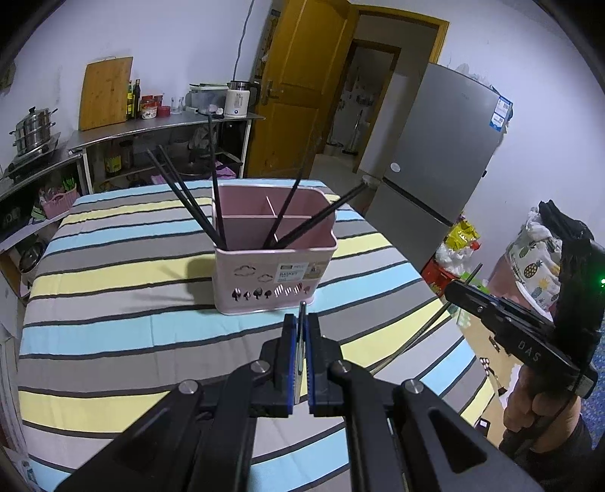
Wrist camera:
- Can you tell how far the striped cloth at (113, 302) is from the camera?
- approximately 24.5 cm
- Find the depth of the grey fridge at (434, 151).
- approximately 94.0 cm
- So which is further, the steel counter at (151, 128) or the pink utensil basket at (272, 273)?
- the steel counter
- How much distance lies between the grey fridge at (434, 151) and the steel counter at (151, 128), point to point?
- approximately 141.1 cm
- Could you estimate how far point (323, 429) is from the camera?
- approximately 21.3 cm
- What is the depth value of point (394, 123)?
- approximately 239.3 cm
- Depth reading at point (315, 257)?
- approximately 27.4 cm
